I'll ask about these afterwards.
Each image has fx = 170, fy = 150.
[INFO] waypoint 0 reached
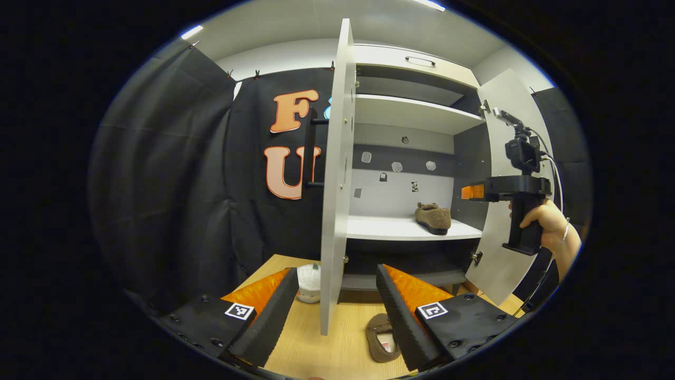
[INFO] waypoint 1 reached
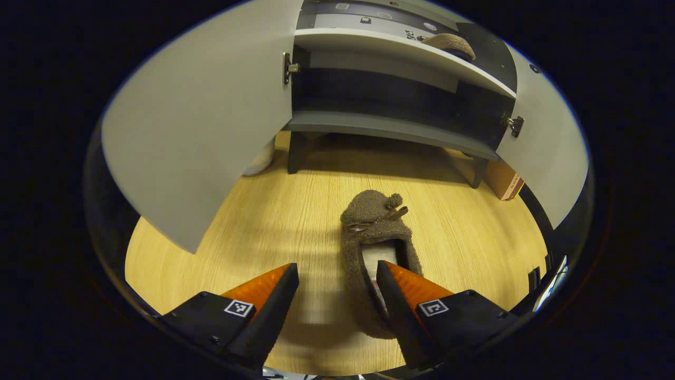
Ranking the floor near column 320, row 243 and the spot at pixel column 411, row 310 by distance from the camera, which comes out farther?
From the camera's viewpoint, the farther of the floor near column 320, row 243 and the spot at pixel column 411, row 310 is the floor near column 320, row 243.
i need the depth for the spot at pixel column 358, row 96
The depth of the spot at pixel column 358, row 96 is 15.9 in.
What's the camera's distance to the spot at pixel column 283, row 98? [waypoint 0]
In camera coordinates, the spot at pixel column 283, row 98 has a depth of 36.9 in.
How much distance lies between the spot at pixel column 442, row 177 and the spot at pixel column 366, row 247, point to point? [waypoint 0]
As the crow flies, the spot at pixel column 442, row 177 to the spot at pixel column 366, row 247 is 20.4 in.
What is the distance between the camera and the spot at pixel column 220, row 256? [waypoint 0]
Relative to the camera, the spot at pixel column 220, row 256 sits at a depth of 31.5 in.
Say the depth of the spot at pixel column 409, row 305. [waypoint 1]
The spot at pixel column 409, row 305 has a depth from the camera of 2.8 in.
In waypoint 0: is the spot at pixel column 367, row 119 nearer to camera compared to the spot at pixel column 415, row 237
no
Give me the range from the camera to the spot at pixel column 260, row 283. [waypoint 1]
From where the picture was taken, the spot at pixel column 260, row 283 is about 4.0 in away.
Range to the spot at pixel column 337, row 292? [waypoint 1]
Measured from the camera, the spot at pixel column 337, row 292 is 7.4 in away.
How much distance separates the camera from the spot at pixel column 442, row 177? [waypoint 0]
The z-distance from the camera to the spot at pixel column 442, row 177 is 27.4 in.
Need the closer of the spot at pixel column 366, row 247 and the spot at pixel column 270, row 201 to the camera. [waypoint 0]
Of the spot at pixel column 366, row 247 and the spot at pixel column 270, row 201, nearest the camera position is the spot at pixel column 366, row 247.
